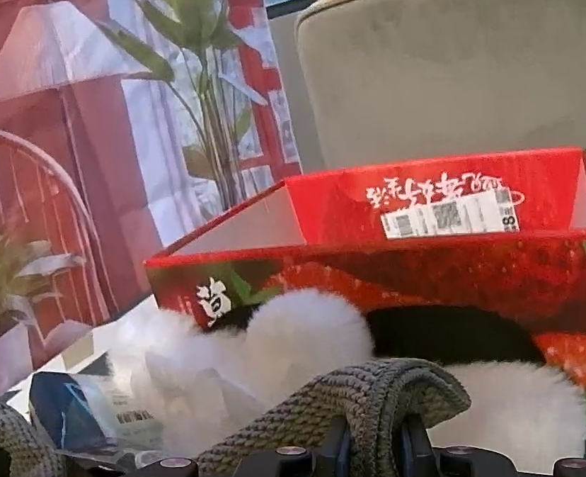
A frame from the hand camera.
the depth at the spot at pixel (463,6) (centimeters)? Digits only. 41.9
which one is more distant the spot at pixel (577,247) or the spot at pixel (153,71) spot at pixel (153,71)
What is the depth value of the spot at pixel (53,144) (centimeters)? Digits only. 63.0
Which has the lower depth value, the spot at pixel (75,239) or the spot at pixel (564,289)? spot at pixel (564,289)
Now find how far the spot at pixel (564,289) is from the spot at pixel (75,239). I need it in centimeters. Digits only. 59.4
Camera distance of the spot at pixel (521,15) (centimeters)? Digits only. 40.1
